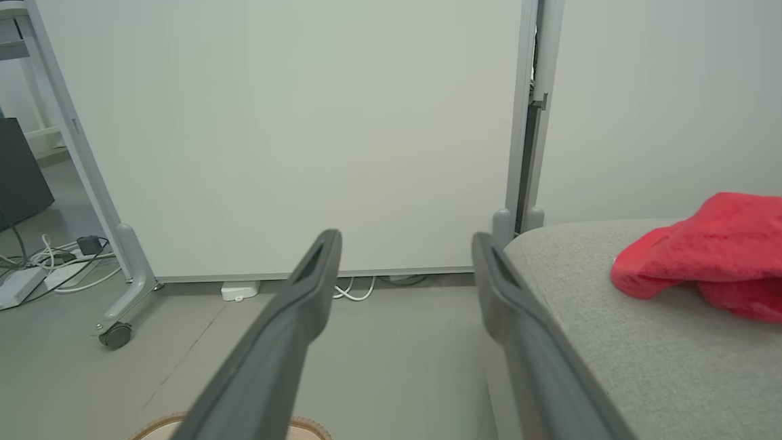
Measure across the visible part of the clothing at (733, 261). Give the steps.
Actual size ≈ 9.9 cm
Edge pixels: (726, 310), (744, 194)
Size in pixels = √((744 − 726)² + (310 − 194)²) = 117 px
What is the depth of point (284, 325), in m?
0.071
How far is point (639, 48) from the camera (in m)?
0.629
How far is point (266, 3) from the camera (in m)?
0.605
